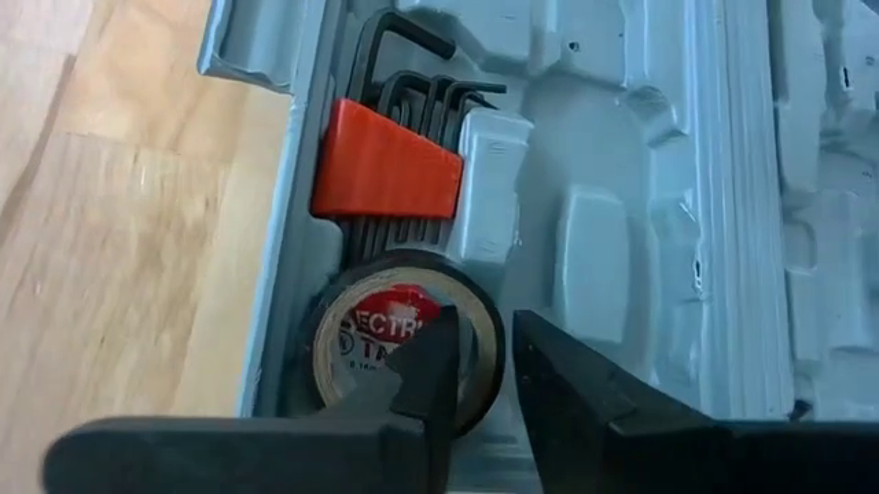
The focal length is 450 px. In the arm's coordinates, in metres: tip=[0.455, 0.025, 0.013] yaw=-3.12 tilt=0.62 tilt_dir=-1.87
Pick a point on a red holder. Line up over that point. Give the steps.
Red holder: at (386, 170)
Going straight down, the gripper lands at: (484, 328)
Offset right in the image ~ -0.025 m
Offset up in the image ~ 0.036 m
Image right, in the arm's axes = (cos(yaw), sin(yaw)) = (cos(-3.12), sin(-3.12)) = (-1.000, -0.022)
Image up, in the arm's axes = (-sin(yaw), cos(yaw)) = (0.022, -1.000)
Move = offset right * image right + offset up * image up = -0.025 * (-1.000, -0.022) + 0.036 * (0.022, -1.000) = (0.026, -0.035) m
Target = tip + move = (0.455, 0.025) + (0.026, -0.035) = (0.481, -0.010) m
Length of the move = sqrt(0.026**2 + (-0.035)**2) = 0.044 m
Lined up already (within 0.02 m)? 0.044 >= 0.02, so no
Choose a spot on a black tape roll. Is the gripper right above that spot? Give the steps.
Black tape roll: at (378, 345)
Going straight down, the gripper lands at: (484, 328)
Offset right in the image ~ -0.026 m
Offset up in the image ~ -0.003 m
Image right, in the arm's axes = (cos(yaw), sin(yaw)) = (cos(-3.12), sin(-3.12)) = (-1.000, -0.022)
Image up, in the arm's axes = (-sin(yaw), cos(yaw)) = (0.022, -1.000)
Move = offset right * image right + offset up * image up = -0.026 * (-1.000, -0.022) + (-0.003) * (0.022, -1.000) = (0.026, 0.004) m
Target = tip + move = (0.455, 0.025) + (0.026, 0.004) = (0.481, 0.029) m
Length of the move = sqrt(0.026**2 + 0.004**2) = 0.026 m
Lined up (within 0.02 m)? 0.026 >= 0.02, so no
